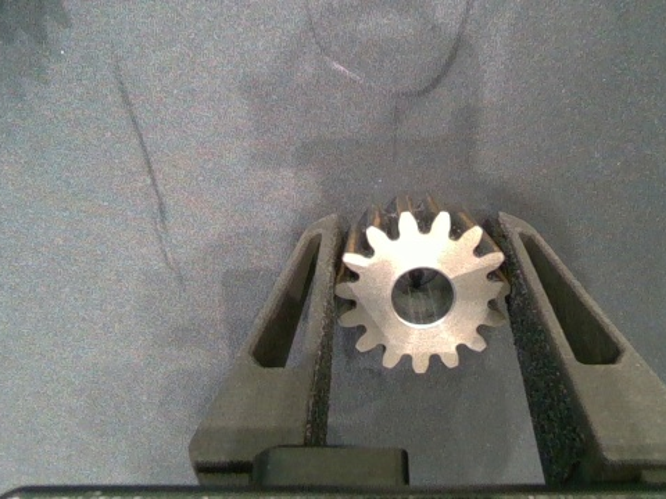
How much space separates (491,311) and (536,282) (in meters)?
0.02

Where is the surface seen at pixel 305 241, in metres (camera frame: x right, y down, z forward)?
(-0.006, -0.002, 0.109)

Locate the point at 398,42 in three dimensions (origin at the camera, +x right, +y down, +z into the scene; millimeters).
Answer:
(17, -53, 113)

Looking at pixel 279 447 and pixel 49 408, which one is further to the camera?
pixel 49 408

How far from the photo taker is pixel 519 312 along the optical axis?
0.10 m

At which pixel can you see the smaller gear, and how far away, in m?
[419, 293], 0.116 m

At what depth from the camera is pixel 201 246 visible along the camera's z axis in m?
0.14

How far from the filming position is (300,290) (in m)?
0.10

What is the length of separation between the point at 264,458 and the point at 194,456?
0.038 feet

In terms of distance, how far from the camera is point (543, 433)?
0.08 meters

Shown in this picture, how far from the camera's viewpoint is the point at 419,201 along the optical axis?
12.4cm

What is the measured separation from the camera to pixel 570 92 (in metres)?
0.11

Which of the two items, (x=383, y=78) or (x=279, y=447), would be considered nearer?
(x=279, y=447)

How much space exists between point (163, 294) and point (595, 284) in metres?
0.13

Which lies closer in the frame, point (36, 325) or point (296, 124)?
point (296, 124)

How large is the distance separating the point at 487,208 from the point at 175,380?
113mm

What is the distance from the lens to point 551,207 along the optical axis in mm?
121

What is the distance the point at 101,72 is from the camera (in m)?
0.12
